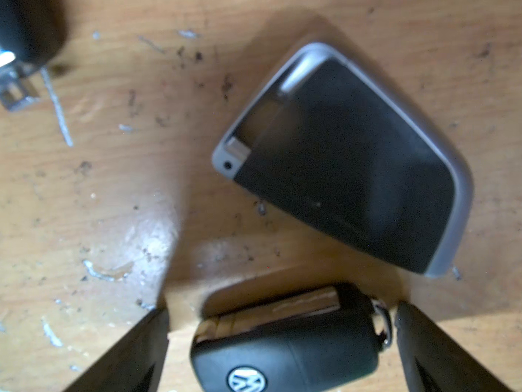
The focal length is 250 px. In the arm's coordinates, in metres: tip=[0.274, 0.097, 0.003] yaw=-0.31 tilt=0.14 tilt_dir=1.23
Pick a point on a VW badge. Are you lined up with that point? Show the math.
VW badge: at (246, 380)
Spot straight below the gripper: (278, 320)
Error right in the image ≈ -0.011 m
Error up in the image ≈ -0.010 m
Image right, in the arm's axes = (cos(yaw), sin(yaw)) = (cos(-0.31), sin(-0.31)) = (0.952, -0.305)
Image up, in the arm's axes = (-sin(yaw), cos(yaw)) = (0.305, 0.952)
Move = error right * image right + error up * image up = -0.011 * (0.952, -0.305) + (-0.010) * (0.305, 0.952) = (-0.014, -0.006) m
Goal = tip + move = (0.274, 0.097) + (-0.014, -0.006) = (0.260, 0.091) m
Length of the move = sqrt((-0.014)^2 + (-0.006)^2) = 0.015 m
Lined up (within 0.02 m)? 0.015 < 0.02, so yes
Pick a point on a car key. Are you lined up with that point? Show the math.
Car key: at (285, 358)
Spot straight below the gripper: (278, 320)
Error right in the image ≈ 0.003 m
Error up in the image ≈ 0.001 m
Image right, in the arm's axes = (cos(yaw), sin(yaw)) = (cos(-0.31), sin(-0.31)) = (0.952, -0.305)
Image up, in the arm's axes = (-sin(yaw), cos(yaw)) = (0.305, 0.952)
Move = error right * image right + error up * image up = 0.003 * (0.952, -0.305) + 0.001 * (0.305, 0.952) = (0.003, 0.000) m
Goal = tip + move = (0.274, 0.097) + (0.003, 0.000) = (0.277, 0.097) m
Length of the move = sqrt(0.003^2 + 0.000^2) = 0.003 m
Lined up (within 0.02 m)? 0.003 < 0.02, so yes
